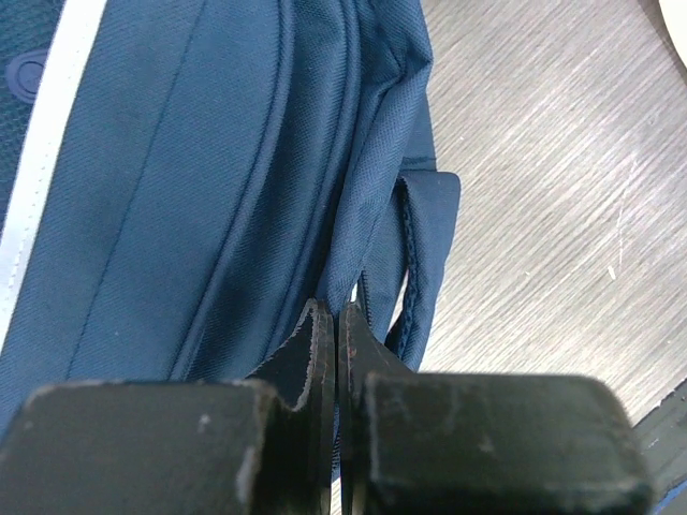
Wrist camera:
The navy backpack at (184, 182) — depth?
13.7 cm.
Distance from the navy backpack at (184, 182) to pixel (427, 163)?
9.8 cm.
How far is it from pixel (465, 236) over to pixel (486, 118)?
6.1 cm.
Quick one: depth of pixel (94, 158)?
12.3 cm.
Nearer to camera: pixel (486, 118), or pixel (362, 121)?
Pixel (362, 121).
